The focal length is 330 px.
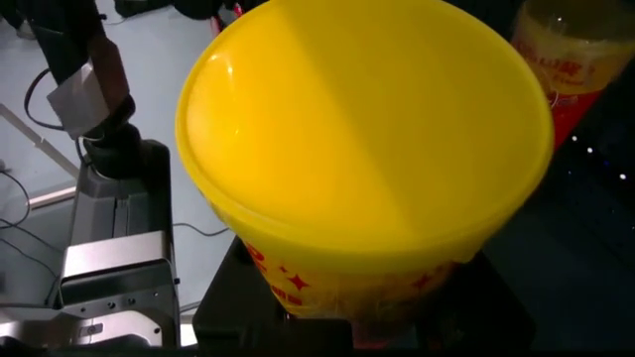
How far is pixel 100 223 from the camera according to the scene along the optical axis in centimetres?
54.5

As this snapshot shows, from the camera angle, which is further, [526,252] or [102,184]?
[102,184]

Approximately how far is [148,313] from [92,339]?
2.85 inches

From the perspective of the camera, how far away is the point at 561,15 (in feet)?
0.591

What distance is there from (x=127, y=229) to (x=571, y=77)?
1.972 feet

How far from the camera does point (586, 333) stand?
264 mm

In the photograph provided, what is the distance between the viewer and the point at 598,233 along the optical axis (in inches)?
11.96

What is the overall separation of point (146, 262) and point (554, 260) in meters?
0.533

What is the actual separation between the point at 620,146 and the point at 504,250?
0.135 meters

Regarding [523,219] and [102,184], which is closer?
[523,219]

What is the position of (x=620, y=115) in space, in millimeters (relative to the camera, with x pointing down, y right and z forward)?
(-55, 267, 279)

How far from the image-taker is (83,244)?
0.517 meters

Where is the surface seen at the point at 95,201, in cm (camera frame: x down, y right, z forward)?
(4.2, -39.3, 57.2)

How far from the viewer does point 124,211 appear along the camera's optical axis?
0.559m

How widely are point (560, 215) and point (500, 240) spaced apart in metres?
0.073

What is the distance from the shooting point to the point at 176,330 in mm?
481

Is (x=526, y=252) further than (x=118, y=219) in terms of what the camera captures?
No

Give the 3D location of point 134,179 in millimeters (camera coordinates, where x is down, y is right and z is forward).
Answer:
(3, -338, 599)

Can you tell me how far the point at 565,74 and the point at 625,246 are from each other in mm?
206

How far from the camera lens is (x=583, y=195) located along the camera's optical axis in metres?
0.310

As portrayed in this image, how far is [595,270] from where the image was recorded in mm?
293
